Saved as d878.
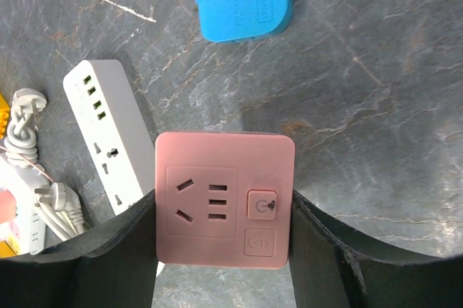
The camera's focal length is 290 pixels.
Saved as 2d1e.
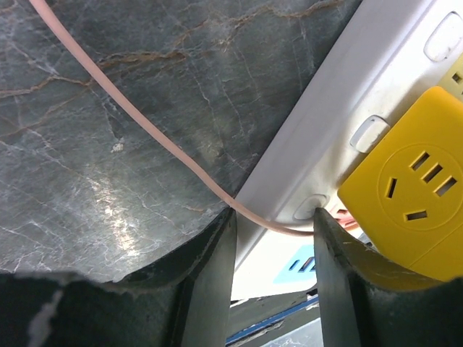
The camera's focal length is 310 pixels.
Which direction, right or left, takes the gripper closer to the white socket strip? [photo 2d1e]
Right
